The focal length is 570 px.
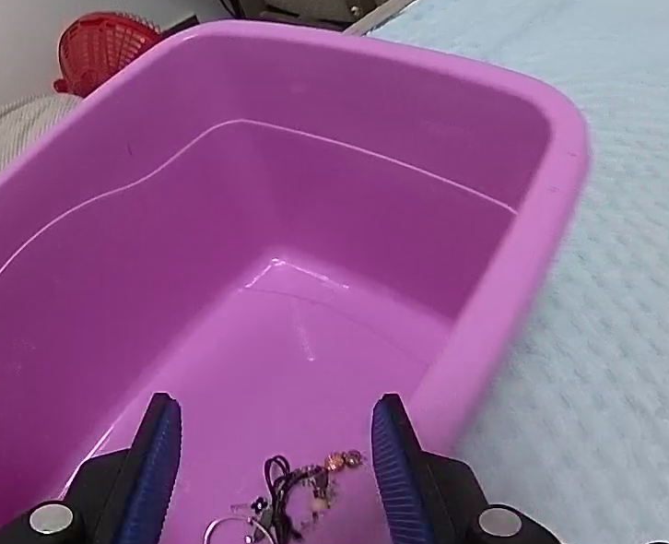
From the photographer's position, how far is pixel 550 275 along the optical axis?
375mm

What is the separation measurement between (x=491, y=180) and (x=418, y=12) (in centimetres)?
43.4

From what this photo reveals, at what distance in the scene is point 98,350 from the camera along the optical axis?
0.339 meters

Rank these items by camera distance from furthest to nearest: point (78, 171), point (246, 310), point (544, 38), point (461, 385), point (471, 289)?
point (544, 38) → point (246, 310) → point (471, 289) → point (78, 171) → point (461, 385)

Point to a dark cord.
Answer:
[280,497]

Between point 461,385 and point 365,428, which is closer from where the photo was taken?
point 461,385

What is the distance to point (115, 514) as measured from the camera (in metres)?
0.080

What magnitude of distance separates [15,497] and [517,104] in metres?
0.371

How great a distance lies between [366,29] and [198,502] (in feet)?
1.847

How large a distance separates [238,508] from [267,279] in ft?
0.560

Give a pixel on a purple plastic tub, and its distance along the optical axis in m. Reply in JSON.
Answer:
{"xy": [549, 134], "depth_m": 0.203}

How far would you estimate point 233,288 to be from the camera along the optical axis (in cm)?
41.4

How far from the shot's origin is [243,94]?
32.9 cm

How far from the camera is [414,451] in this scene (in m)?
0.102

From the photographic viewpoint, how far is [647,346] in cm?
32.7

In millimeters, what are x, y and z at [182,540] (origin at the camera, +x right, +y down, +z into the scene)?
(-89, 163, 305)

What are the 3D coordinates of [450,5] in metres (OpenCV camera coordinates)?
(0.142, -0.312, 0.607)

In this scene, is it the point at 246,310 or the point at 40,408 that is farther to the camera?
the point at 246,310

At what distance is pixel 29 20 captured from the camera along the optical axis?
3.270ft
